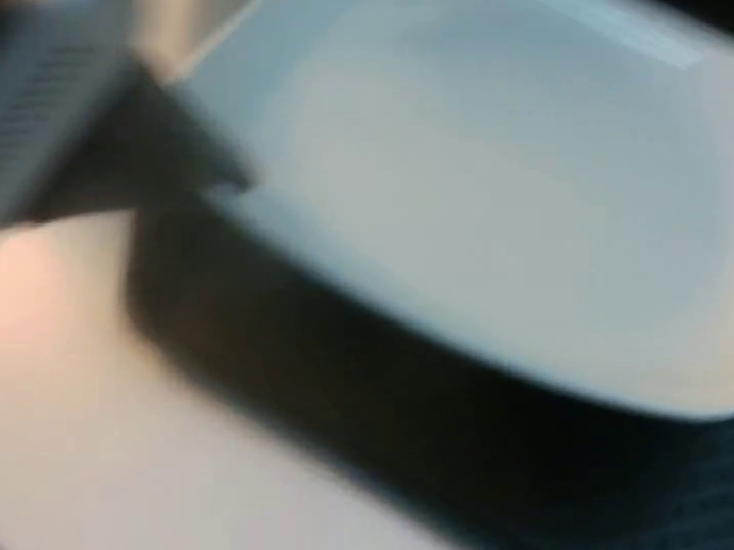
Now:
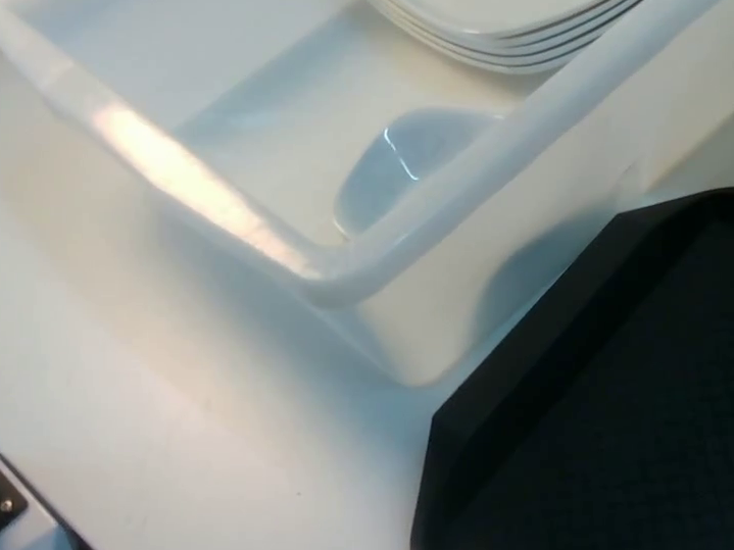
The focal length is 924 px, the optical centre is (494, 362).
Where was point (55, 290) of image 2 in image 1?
out of view
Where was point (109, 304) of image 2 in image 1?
out of view
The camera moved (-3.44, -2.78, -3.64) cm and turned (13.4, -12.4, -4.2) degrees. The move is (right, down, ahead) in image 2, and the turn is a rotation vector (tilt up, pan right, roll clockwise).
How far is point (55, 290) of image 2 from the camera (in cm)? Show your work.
Same point in image 1: out of view, so can't triangulate
Depth by eye ≈ 64.7 cm
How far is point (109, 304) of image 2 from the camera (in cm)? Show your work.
Same point in image 1: out of view, so can't triangulate
Depth by eye ≈ 62.9 cm
